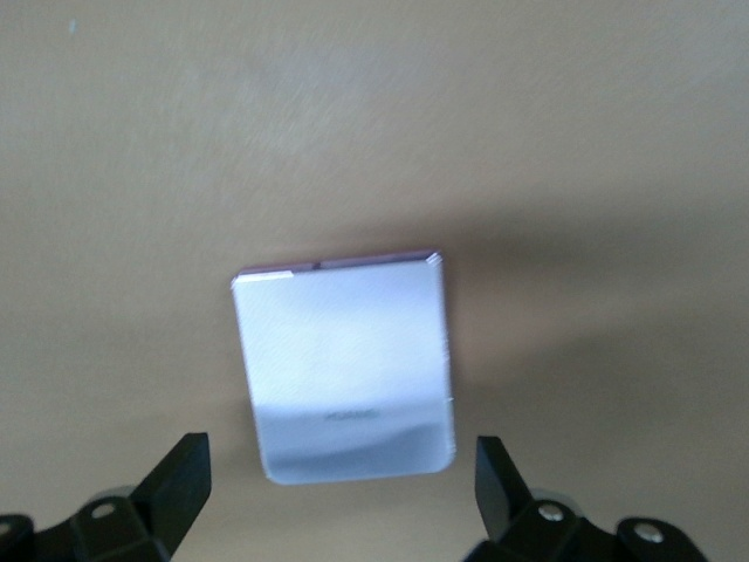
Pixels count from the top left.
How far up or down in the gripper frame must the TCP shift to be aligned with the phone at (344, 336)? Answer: 1.6 in up relative to the gripper axis.
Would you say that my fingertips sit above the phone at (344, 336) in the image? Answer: No.
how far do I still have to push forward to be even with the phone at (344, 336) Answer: Still 0.2 in.
